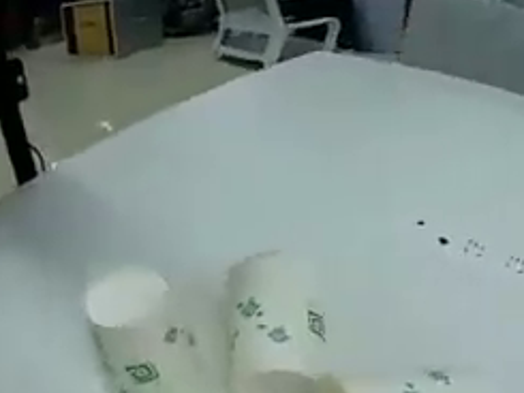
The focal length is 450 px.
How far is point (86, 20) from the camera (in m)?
3.810
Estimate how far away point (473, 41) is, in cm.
84.3
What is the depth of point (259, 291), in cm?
27.2
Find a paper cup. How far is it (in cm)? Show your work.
Pixel: (276, 329)
Edge pixels: (229, 335), (325, 331)
Apparent size = √((325 - 229)² + (335 - 331)²) = 96 px
Physical size ≈ 5.7 cm
Depth = focal length × physical size / apparent size = 450 × 5.7 / 96 = 26.7 cm
